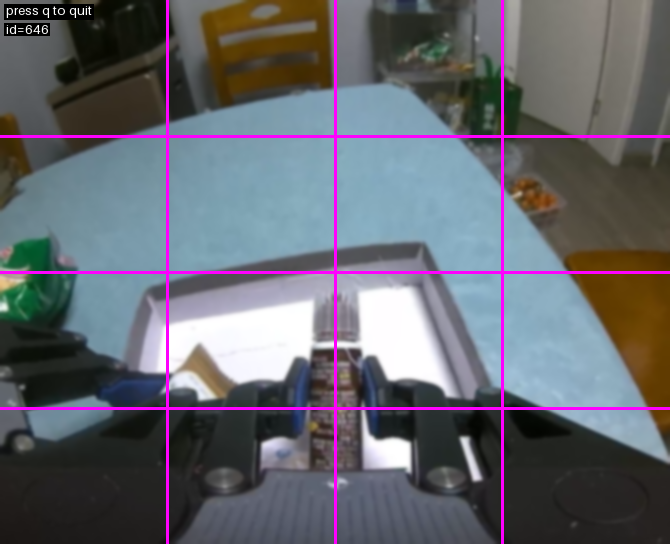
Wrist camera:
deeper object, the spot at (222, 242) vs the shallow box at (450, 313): the spot at (222, 242)
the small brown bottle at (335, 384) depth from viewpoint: 11.8 centimetres
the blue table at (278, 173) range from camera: 38.0 centimetres
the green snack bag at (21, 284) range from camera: 21.7 centimetres
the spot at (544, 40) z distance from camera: 173.9 centimetres
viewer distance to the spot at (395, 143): 40.1 centimetres
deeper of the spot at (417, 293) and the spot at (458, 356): the spot at (417, 293)
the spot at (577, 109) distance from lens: 181.8 centimetres
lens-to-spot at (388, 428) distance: 9.4 centimetres
